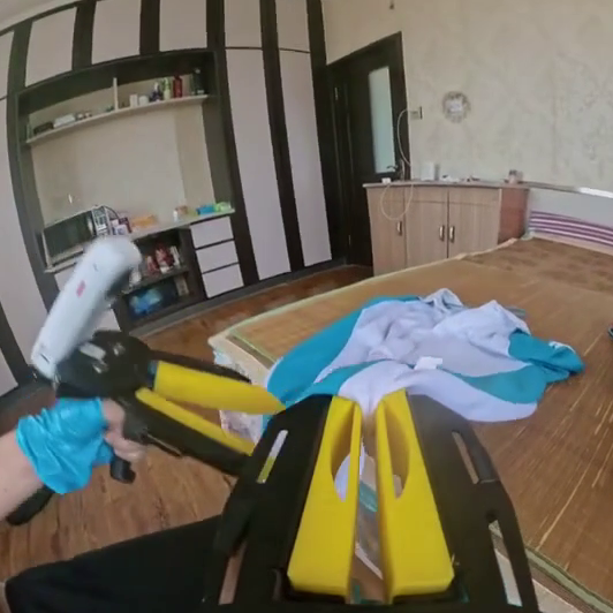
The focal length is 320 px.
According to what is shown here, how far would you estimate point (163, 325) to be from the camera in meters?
2.94

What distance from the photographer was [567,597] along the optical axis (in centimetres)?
14.4

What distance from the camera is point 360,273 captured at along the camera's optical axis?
3531mm

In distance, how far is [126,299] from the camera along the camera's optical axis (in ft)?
9.15

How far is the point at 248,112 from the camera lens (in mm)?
2933

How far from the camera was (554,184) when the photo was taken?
1.66 metres

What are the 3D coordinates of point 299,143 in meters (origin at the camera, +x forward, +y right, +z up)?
(3.250, -0.133, 1.700)

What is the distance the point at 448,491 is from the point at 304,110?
12.397ft

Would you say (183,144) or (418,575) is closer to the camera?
(418,575)

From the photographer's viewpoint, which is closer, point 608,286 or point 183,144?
point 608,286

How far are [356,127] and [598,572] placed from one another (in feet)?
12.08

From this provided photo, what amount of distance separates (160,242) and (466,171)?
2.75 m

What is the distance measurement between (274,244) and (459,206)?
6.339ft

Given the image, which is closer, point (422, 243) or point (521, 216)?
point (521, 216)

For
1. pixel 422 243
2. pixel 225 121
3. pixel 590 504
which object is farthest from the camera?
pixel 225 121

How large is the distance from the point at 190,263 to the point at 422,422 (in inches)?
123.85

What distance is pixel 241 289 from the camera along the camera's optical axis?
10.784 feet

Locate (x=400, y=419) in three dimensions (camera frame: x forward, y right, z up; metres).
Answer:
(0.091, 0.028, -0.034)

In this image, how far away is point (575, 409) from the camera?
38.2 cm

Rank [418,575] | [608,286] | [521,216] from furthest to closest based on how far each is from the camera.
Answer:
1. [521,216]
2. [608,286]
3. [418,575]

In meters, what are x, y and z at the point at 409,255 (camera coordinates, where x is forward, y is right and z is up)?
(2.411, 0.772, 0.416)

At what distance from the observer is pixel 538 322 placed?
69.5 cm

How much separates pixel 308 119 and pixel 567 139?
97.63 inches
